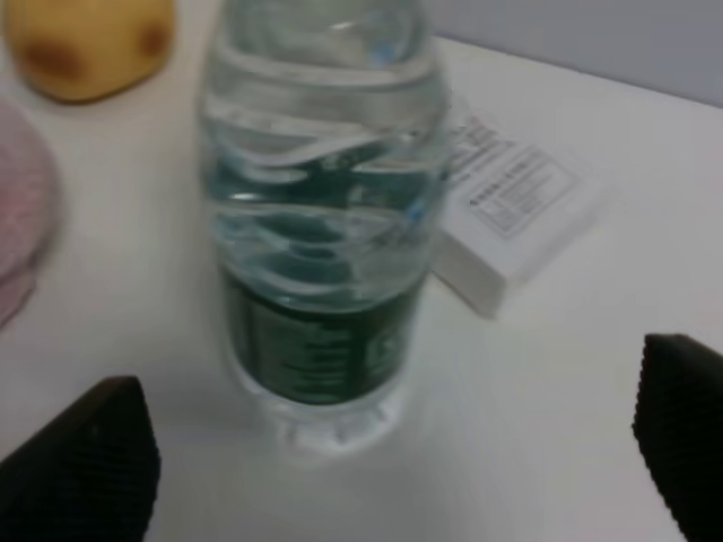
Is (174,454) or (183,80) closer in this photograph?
(174,454)

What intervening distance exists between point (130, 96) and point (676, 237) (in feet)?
0.818

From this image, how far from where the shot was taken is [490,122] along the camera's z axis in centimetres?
28.1

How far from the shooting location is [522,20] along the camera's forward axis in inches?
12.70

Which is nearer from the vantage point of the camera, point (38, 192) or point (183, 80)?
point (38, 192)

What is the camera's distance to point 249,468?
22.5cm

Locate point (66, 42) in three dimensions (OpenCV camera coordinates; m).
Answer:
(-0.118, -0.094, 0.278)

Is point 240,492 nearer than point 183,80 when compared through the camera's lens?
Yes

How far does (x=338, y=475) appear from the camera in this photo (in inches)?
8.84

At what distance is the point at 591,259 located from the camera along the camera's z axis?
27.4 cm

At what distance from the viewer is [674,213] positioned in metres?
0.290

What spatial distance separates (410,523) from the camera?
8.50 inches

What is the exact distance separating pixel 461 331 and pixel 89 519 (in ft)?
0.585

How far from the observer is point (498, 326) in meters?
0.258

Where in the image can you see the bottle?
(322,248)

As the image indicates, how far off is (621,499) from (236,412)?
132 mm

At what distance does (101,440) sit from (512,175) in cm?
19.9

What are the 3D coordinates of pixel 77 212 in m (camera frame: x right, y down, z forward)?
(-0.114, -0.025, 0.279)
